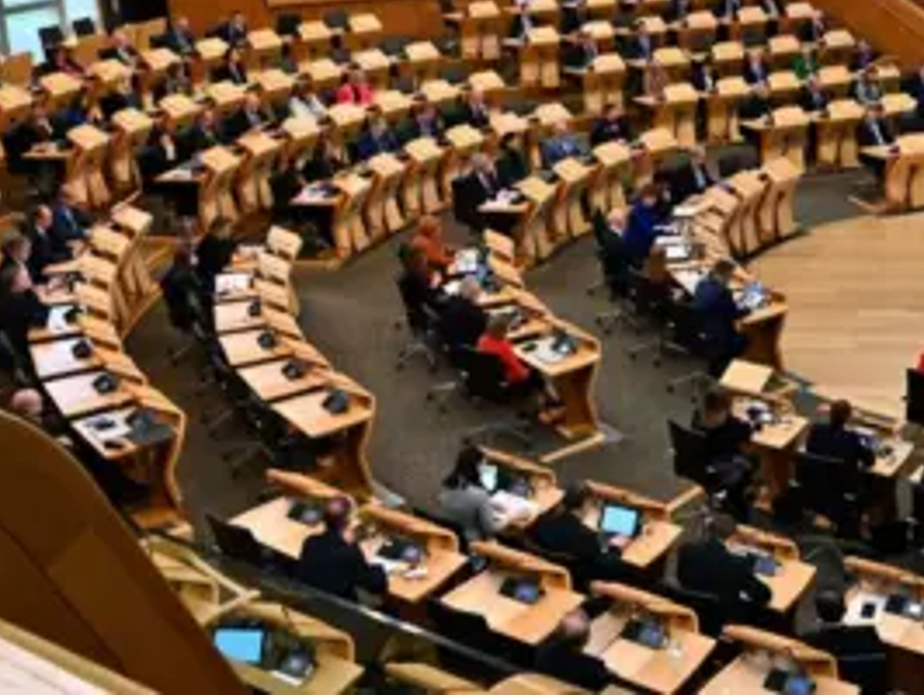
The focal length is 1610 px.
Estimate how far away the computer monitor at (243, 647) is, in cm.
622.7
